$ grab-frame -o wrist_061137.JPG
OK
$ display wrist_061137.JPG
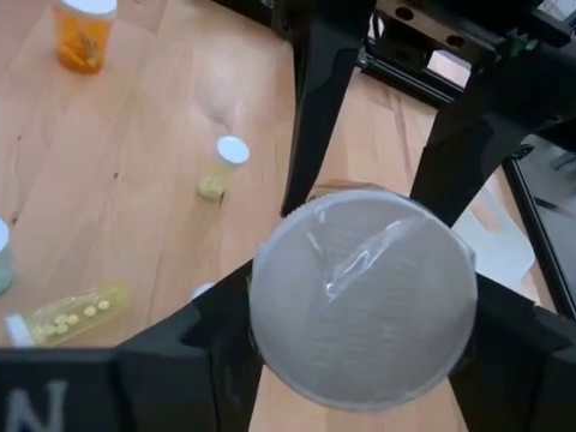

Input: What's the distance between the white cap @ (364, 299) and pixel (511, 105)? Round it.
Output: 0.09 m
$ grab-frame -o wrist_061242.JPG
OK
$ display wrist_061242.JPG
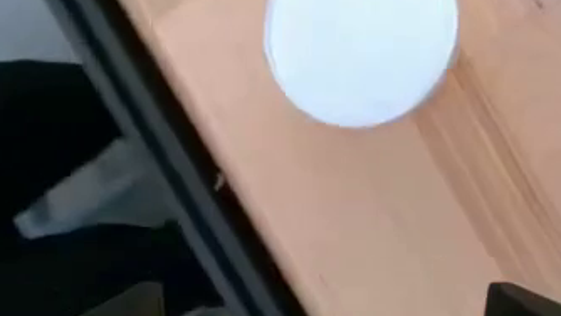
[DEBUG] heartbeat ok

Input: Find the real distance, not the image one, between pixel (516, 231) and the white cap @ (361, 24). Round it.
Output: 0.10 m
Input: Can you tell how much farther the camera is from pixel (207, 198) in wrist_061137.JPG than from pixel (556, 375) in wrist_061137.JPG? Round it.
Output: 0.30 m
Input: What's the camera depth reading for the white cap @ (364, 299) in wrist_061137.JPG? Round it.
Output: 0.07 m
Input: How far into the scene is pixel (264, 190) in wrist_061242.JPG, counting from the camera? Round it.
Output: 0.21 m
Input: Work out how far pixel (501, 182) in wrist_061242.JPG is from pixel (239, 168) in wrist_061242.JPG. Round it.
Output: 0.10 m
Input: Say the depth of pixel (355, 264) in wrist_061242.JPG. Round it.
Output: 0.20 m
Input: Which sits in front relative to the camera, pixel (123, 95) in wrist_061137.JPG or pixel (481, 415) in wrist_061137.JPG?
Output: pixel (481, 415) in wrist_061137.JPG
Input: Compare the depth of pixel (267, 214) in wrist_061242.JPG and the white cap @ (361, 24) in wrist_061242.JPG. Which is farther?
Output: pixel (267, 214) in wrist_061242.JPG
